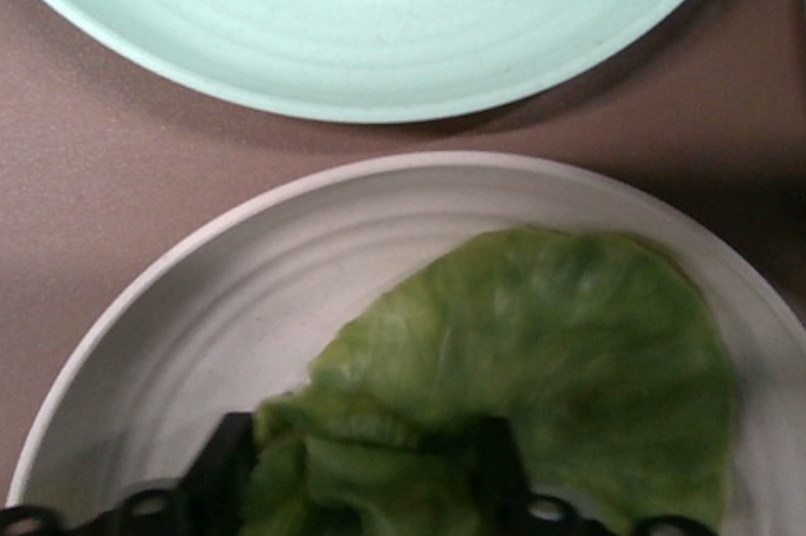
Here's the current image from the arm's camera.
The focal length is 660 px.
Question: Hey, is the beige plate at <199, 314> at most 100 mm away from the gripper's fingertips if you measure in a straight line? Answer in JSON.
Answer: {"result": true}

Question: Is the claw right of the lettuce leaf at <554, 350>? Answer in JSON.
Answer: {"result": false}

